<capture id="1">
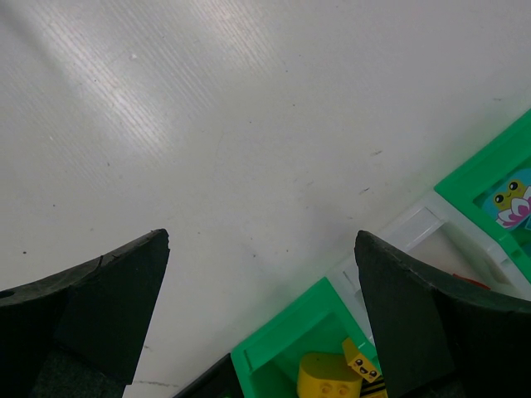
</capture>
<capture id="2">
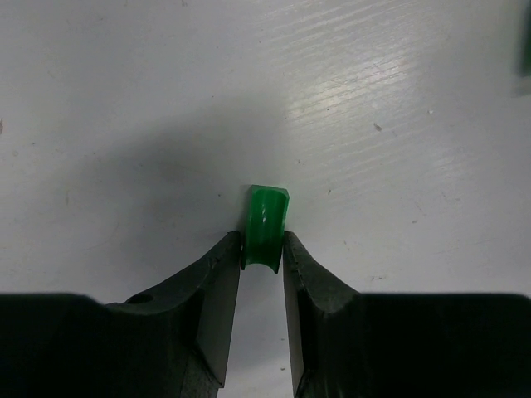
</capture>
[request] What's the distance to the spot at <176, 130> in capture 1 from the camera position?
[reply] 0.297 metres
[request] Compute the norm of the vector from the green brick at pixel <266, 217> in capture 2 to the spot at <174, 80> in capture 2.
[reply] 0.065 metres
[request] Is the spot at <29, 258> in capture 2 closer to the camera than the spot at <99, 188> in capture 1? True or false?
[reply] true
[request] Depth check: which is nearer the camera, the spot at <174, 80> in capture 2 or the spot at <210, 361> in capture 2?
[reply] the spot at <210, 361> in capture 2
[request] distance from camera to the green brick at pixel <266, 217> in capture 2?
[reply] 0.138 metres
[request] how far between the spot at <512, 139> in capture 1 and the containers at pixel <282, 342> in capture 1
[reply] 0.259 metres
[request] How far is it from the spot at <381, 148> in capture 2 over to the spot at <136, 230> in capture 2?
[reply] 0.113 metres
